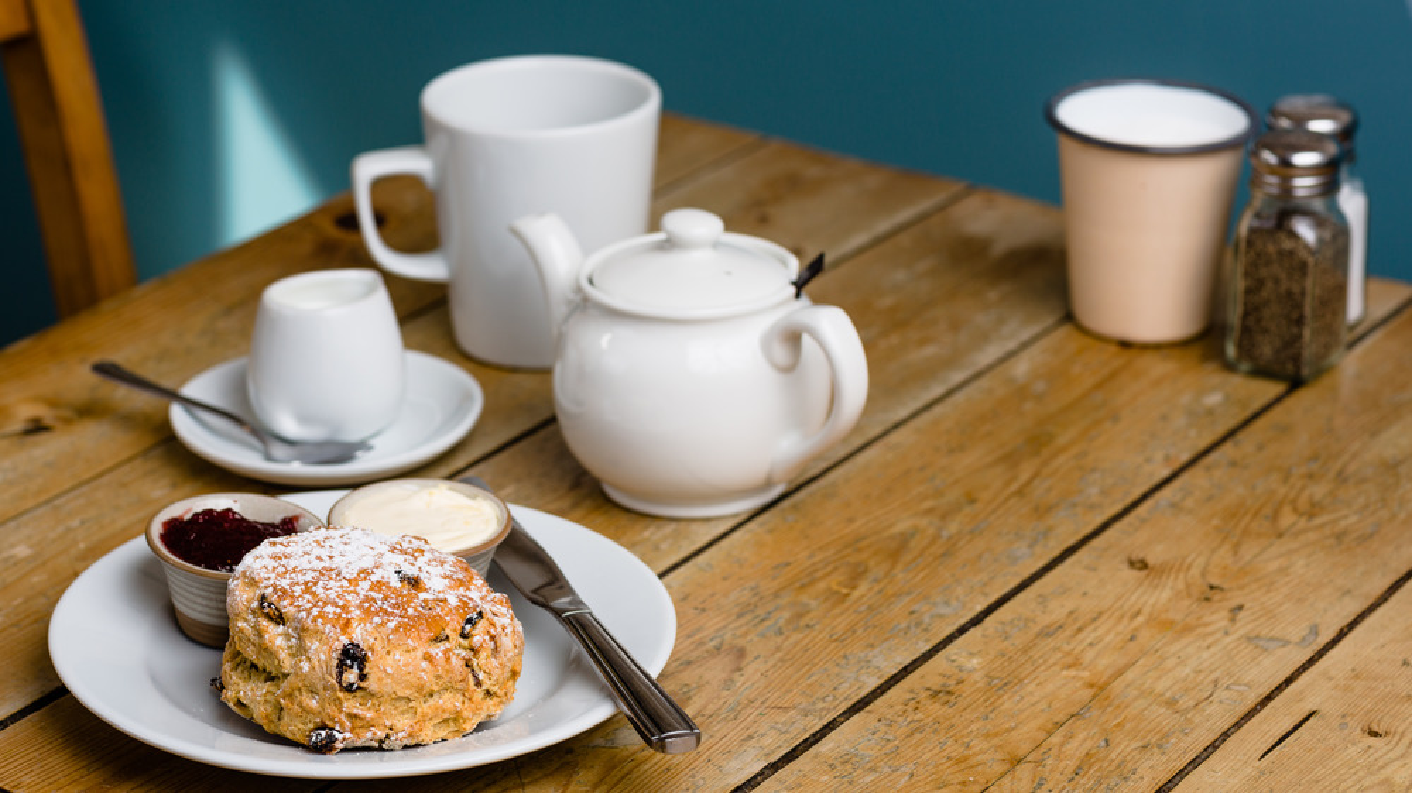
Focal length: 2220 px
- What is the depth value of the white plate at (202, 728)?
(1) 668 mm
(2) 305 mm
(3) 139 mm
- 1
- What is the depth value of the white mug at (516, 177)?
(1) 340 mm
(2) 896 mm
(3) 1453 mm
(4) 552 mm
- 2
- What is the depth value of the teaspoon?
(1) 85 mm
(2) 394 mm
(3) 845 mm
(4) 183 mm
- 3
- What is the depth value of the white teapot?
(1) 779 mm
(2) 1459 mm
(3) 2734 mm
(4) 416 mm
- 1
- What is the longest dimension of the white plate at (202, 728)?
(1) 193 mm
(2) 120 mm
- 1
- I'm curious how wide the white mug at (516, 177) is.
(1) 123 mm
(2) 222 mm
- 1
